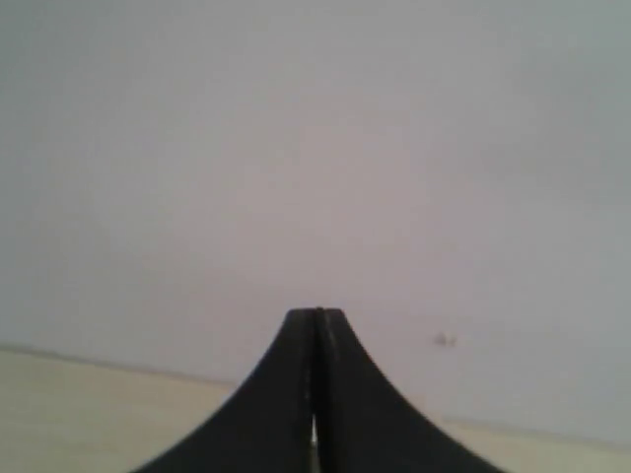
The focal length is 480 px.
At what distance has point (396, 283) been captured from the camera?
46.8 centimetres

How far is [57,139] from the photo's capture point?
42.1 cm

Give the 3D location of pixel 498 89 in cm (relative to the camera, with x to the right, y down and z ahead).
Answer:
(14.4, -9.8, 38.1)

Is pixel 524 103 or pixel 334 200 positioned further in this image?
pixel 334 200

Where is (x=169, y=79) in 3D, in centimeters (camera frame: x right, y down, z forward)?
(-11.6, -10.9, 39.1)

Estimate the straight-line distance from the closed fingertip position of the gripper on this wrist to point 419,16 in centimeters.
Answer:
30.8

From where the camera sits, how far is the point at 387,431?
0.07m

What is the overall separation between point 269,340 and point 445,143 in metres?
0.27

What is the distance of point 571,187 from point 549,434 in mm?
315

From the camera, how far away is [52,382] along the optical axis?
0.52m

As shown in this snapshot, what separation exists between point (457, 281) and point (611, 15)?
24.7cm

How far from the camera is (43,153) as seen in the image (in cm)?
42.8

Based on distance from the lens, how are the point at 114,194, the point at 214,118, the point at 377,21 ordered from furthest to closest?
the point at 114,194 > the point at 214,118 > the point at 377,21

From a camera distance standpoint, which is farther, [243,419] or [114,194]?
[114,194]

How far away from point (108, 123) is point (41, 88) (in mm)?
58

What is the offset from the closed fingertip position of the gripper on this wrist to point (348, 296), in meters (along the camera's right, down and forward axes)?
(0.033, 0.049, 0.359)

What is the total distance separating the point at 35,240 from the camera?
1.544ft

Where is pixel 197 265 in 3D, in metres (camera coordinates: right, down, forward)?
(-0.113, 0.049, 0.472)

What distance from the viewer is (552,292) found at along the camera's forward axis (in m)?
0.46

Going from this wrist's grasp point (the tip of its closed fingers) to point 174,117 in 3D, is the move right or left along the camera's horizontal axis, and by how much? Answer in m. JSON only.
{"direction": "left", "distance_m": 0.118}

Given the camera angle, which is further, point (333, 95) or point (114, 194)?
point (114, 194)

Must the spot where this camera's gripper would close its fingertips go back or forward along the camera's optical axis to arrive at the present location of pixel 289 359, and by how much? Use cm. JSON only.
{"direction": "back", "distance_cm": 2.9}

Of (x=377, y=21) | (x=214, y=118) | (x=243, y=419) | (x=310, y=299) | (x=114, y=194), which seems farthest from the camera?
(x=310, y=299)

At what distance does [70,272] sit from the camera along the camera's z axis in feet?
1.59

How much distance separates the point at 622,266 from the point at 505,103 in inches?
7.67

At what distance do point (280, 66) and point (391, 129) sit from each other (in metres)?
0.10

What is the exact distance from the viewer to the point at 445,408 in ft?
1.80
